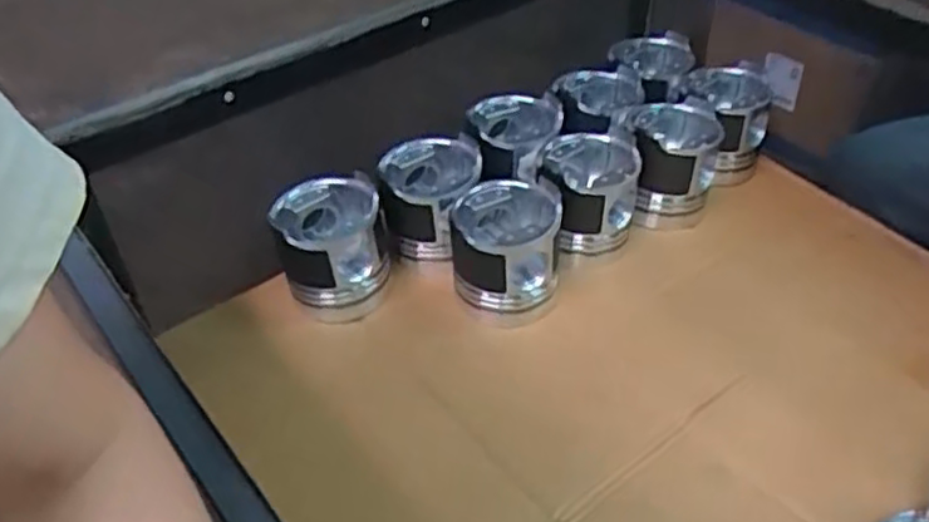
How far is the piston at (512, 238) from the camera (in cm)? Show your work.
Opposite edges: (505, 179), (505, 314)
Actual size ≈ 12.5 cm
Size in the image = 314 - 179 = 135 px
Focal length ≈ 830 px
Distance = focal length × actual size / size in the image = 830 × 12.5 / 135 = 76.9 cm
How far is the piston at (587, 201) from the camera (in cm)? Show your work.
Opposite edges: (589, 133), (589, 255)
Actual size ≈ 12.0 cm
Size in the image = 255 - 133 = 122 px
Distance = focal length × actual size / size in the image = 830 × 12.0 / 122 = 81.6 cm
